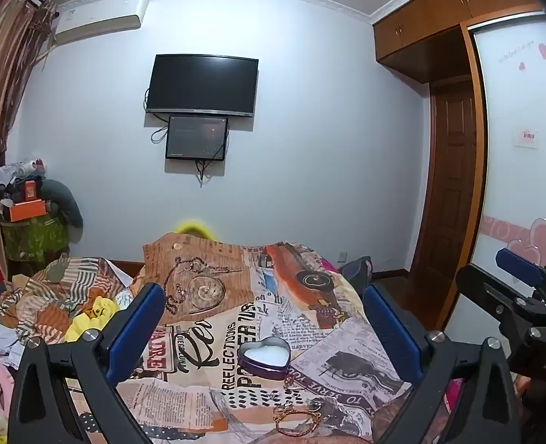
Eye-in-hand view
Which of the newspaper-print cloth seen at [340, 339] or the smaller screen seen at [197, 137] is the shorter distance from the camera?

newspaper-print cloth

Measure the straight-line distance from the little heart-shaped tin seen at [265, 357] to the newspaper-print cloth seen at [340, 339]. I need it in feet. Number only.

0.6

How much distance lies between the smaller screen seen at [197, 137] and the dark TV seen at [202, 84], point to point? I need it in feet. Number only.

1.2

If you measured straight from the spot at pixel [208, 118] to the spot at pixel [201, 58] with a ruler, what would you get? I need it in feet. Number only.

1.5

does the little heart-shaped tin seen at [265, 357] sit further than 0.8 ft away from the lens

yep

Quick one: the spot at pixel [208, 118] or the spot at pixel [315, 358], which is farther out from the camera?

spot at pixel [208, 118]

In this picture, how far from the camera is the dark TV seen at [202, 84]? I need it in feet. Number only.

4.4

